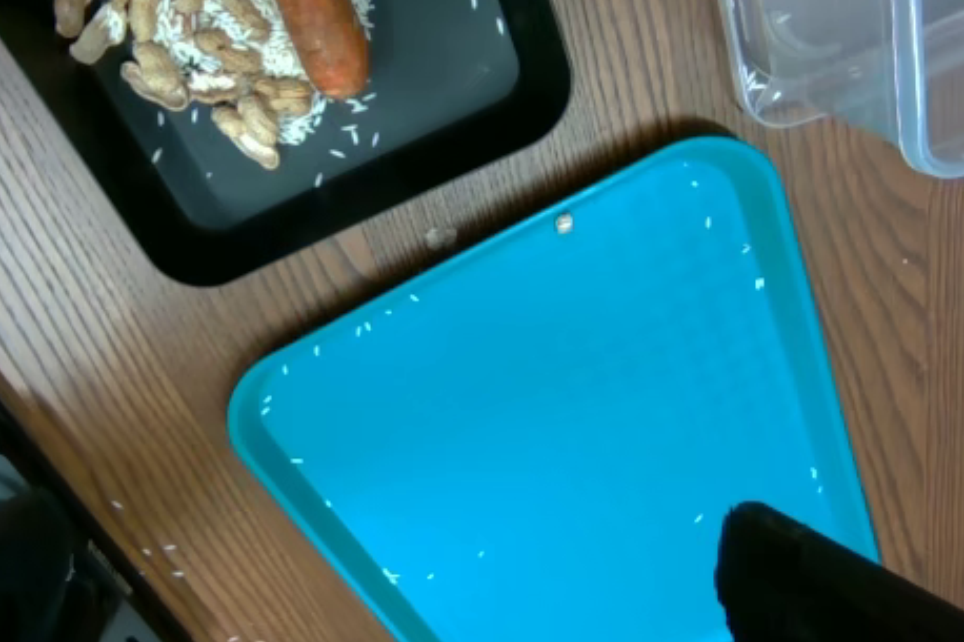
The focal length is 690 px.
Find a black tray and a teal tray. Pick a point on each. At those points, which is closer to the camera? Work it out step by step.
Black tray: at (470, 76), depth ≈ 29.8 cm
Teal tray: at (508, 438), depth ≈ 39.1 cm
Comparison: 29.8 < 39.1
Closer to the camera: black tray
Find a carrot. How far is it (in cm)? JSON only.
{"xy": [316, 9], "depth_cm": 25.1}
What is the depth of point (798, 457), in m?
0.426
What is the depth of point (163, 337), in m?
0.339
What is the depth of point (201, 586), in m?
0.419
